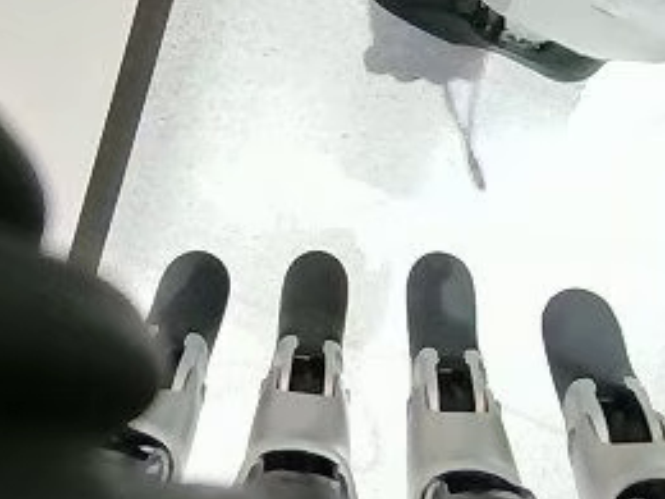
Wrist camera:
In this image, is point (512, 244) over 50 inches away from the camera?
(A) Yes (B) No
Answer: (B)
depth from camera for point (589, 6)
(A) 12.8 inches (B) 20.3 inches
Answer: (A)
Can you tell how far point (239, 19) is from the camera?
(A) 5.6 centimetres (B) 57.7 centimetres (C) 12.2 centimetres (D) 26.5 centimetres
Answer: (B)
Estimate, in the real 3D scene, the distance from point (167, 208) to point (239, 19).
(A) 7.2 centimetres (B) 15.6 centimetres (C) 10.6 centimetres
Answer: (B)
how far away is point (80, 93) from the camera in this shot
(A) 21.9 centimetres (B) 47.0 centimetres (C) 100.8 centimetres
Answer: (B)
